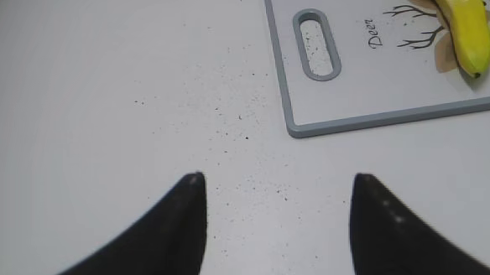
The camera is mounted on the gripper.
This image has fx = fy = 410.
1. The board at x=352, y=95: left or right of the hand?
right
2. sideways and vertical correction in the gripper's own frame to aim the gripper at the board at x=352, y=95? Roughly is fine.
8 cm to the right and 7 cm down
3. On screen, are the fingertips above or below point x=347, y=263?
above
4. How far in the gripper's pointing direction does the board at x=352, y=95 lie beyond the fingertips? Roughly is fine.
29 cm
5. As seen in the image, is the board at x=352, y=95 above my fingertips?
yes
